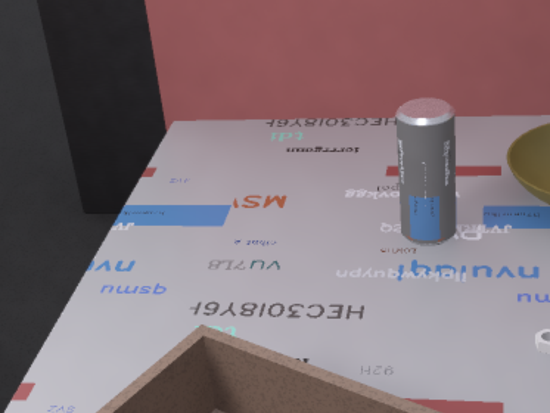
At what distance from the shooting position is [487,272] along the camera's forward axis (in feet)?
3.167

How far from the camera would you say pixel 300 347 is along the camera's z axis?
0.895m

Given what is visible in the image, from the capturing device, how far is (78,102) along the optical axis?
2.713m

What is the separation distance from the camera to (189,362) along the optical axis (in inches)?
31.09

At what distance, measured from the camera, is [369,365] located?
0.866 m

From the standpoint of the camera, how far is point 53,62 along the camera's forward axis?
2668 mm

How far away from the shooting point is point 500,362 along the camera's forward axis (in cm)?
85.3

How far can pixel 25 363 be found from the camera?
2325 mm

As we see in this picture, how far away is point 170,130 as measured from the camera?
129.6 centimetres
